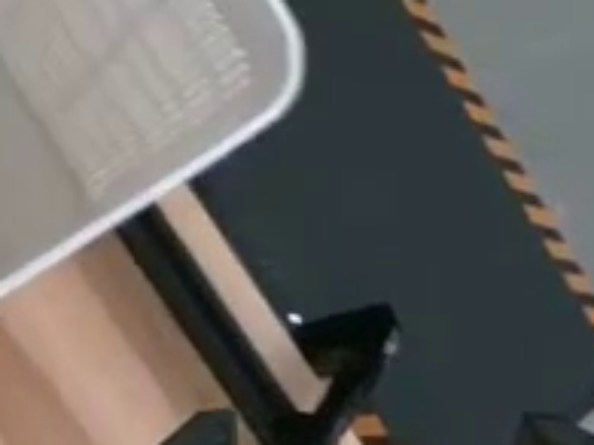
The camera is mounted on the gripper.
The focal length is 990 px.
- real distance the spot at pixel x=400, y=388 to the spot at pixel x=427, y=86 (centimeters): 53
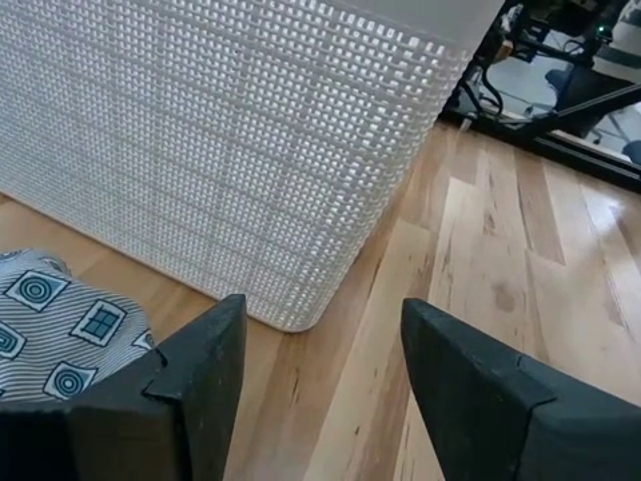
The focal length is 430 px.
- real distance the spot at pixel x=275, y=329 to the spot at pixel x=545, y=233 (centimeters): 36
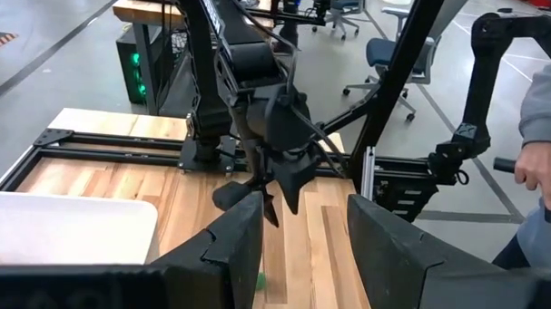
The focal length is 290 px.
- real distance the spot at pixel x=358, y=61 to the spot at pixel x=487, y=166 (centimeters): 179
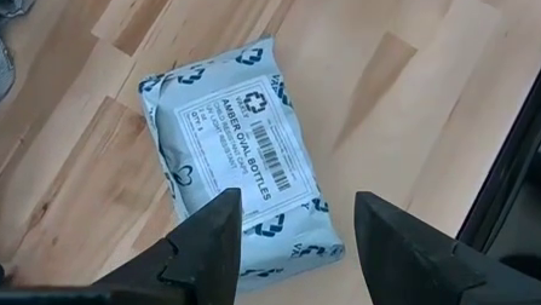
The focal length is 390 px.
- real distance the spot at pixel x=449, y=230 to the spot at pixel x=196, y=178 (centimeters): 21
